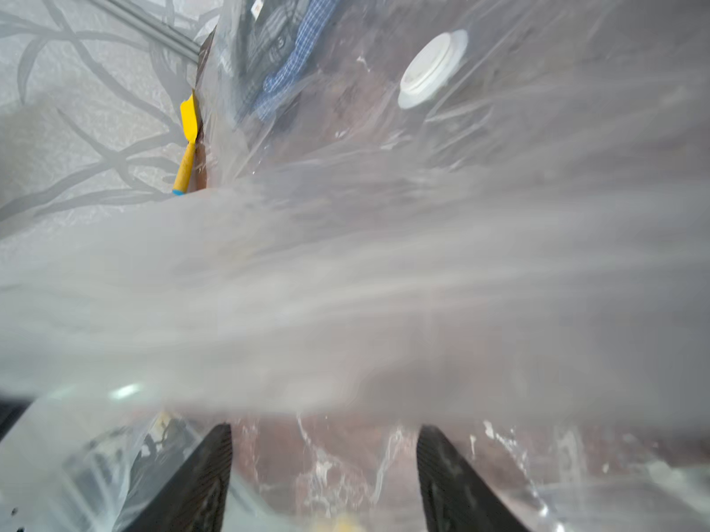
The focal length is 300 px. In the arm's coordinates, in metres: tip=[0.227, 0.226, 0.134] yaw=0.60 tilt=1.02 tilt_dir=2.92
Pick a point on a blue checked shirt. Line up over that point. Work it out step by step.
Blue checked shirt: at (282, 80)
Spot straight below the gripper: (483, 391)
Gap right in the image ≈ -0.190 m
Gap up in the image ≈ 0.313 m
Image right, in the arm's axes = (cos(yaw), sin(yaw)) = (cos(0.60), sin(0.60)) = (0.825, 0.565)
Image up, in the arm's axes = (-sin(yaw), cos(yaw)) = (-0.565, 0.825)
Move = gap right × image right + gap up × image up = -0.190 × (0.825, 0.565) + 0.313 × (-0.565, 0.825) = (-0.334, 0.151) m
Target = tip + move = (0.227, 0.226) + (-0.334, 0.151) = (-0.107, 0.377) m
Distance to move = √((-0.334)² + 0.151²) = 0.367 m
Already lined up (within 0.02 m)? 0.367 ≥ 0.02, so no
